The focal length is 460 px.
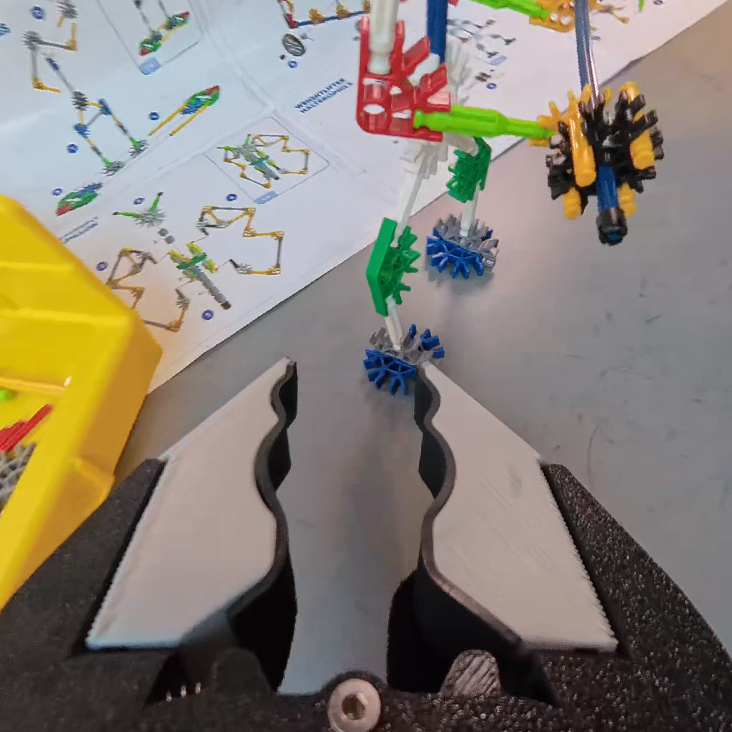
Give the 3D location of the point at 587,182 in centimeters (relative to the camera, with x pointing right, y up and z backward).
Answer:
(4.8, 3.9, -10.5)

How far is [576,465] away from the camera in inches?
7.57

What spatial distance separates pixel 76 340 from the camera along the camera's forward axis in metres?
0.203

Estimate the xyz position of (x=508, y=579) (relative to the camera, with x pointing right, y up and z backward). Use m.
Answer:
(0.022, -0.034, -0.068)

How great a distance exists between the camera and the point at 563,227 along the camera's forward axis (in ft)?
0.862

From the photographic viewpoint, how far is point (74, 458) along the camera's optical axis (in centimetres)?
16.0

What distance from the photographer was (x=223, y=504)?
3.21 inches

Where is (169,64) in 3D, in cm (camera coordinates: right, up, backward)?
(-13.5, 20.3, -34.2)

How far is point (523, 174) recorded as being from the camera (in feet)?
0.943

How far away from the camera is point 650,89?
31.5cm

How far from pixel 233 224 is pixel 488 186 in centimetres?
15.2

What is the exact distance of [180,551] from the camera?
0.072 metres

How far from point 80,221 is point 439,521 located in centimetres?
31.3

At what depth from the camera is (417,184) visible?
16.5 cm

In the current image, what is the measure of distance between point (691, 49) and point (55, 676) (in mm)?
449
